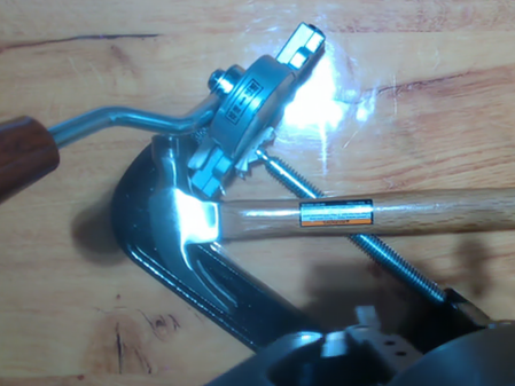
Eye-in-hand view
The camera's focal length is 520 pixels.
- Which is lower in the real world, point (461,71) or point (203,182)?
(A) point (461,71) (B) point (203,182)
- (A)
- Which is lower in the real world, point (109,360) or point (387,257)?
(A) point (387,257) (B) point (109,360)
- (B)
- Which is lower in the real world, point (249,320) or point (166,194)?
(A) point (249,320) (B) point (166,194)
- (A)
